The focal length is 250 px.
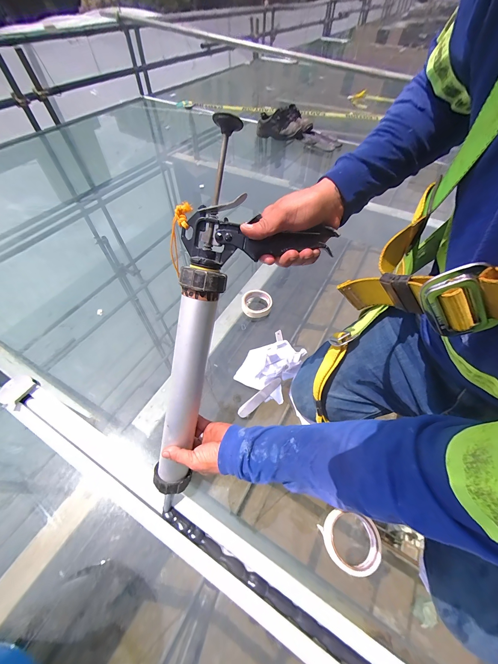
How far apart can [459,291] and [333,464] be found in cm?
19.9

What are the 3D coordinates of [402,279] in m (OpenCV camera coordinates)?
(0.134, -0.046, 0.216)

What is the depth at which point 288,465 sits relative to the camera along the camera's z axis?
0.300m

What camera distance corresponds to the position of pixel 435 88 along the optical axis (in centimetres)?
28.9

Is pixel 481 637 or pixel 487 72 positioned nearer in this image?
pixel 487 72

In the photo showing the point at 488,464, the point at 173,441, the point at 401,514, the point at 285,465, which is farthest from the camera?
the point at 173,441

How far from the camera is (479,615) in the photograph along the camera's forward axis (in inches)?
12.91

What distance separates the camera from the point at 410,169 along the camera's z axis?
33.3cm

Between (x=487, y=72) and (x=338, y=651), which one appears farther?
(x=338, y=651)

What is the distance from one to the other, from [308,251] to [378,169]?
0.447 feet

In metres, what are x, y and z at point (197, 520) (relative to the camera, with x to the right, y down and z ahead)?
(-0.202, 0.734, 0.965)

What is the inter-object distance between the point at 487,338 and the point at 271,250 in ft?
0.792

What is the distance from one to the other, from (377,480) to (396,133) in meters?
0.395

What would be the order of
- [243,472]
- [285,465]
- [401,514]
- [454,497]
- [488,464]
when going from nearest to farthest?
[488,464] < [454,497] < [401,514] < [285,465] < [243,472]

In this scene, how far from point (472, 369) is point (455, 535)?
15.3 centimetres

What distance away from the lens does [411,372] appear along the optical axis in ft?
1.346

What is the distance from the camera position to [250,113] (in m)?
1.781

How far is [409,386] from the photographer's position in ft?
1.358

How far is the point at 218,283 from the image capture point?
0.340 metres

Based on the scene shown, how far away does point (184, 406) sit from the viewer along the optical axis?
1.310 ft

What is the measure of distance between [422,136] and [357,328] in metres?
0.286

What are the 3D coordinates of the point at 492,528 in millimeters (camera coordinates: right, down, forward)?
(156, 126, 160)

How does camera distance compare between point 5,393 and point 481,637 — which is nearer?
point 481,637
